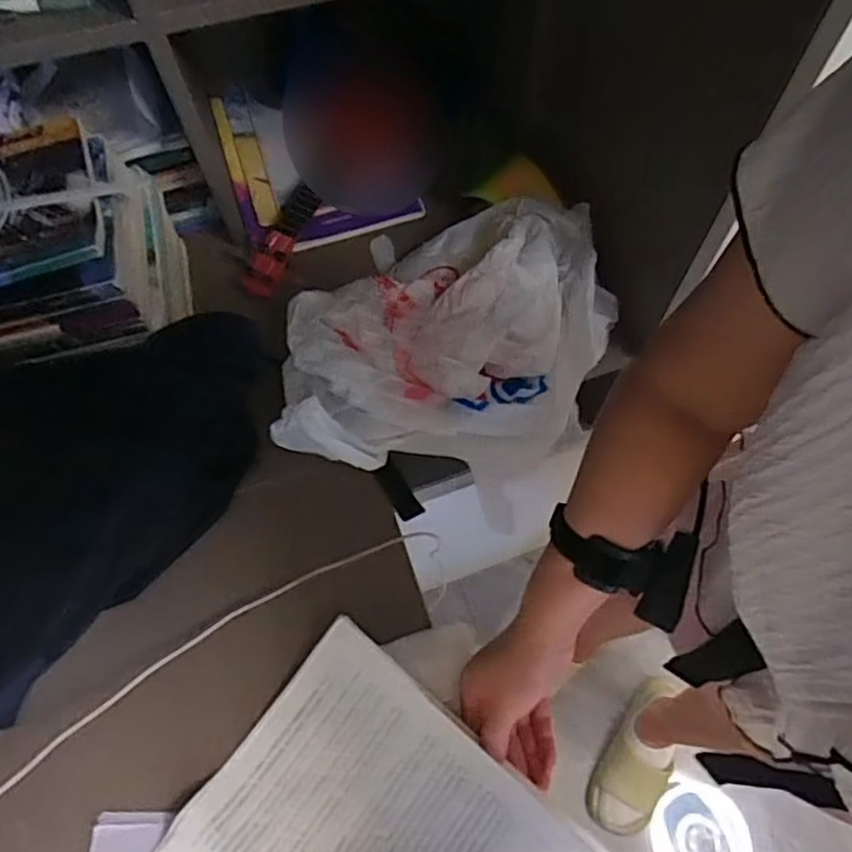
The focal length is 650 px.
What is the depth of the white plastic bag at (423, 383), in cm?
69.4
